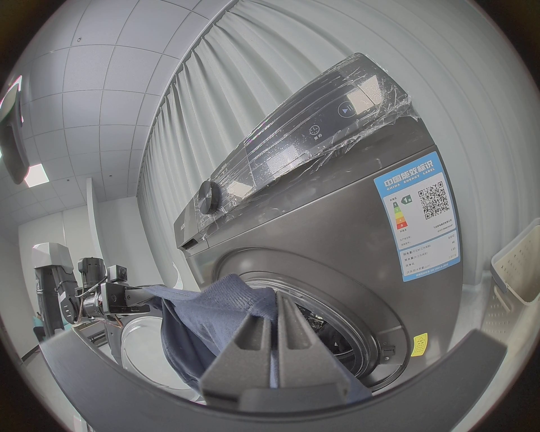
(1) I'd like to know which is nearer the camera: pixel (191, 215) or pixel (208, 203).
Solution: pixel (208, 203)
(2) which is nearer, pixel (186, 97) or pixel (356, 200)
Solution: pixel (356, 200)
(3) Need the farther of pixel (348, 240) and pixel (305, 261) from the camera.
Solution: pixel (305, 261)
(4) How far does the camera sit from pixel (385, 299)?
Solution: ~0.124 meters
